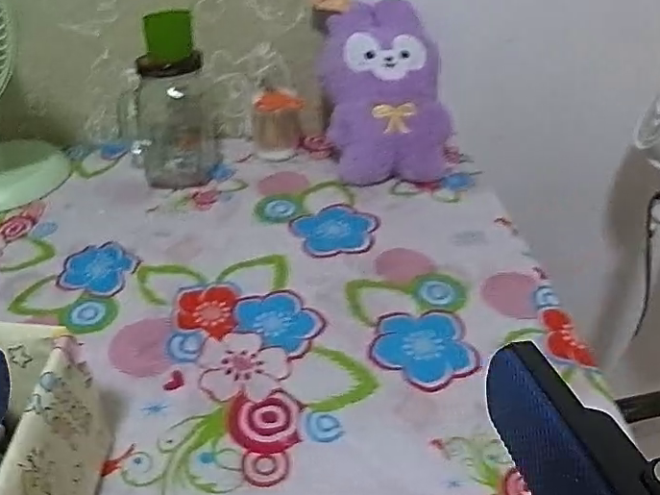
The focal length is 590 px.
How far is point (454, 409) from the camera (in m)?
0.34
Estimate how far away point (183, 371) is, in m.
0.40
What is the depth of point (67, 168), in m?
0.71
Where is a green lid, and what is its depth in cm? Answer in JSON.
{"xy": [167, 30], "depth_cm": 59.1}
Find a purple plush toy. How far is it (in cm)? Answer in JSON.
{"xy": [392, 125], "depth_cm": 60.8}
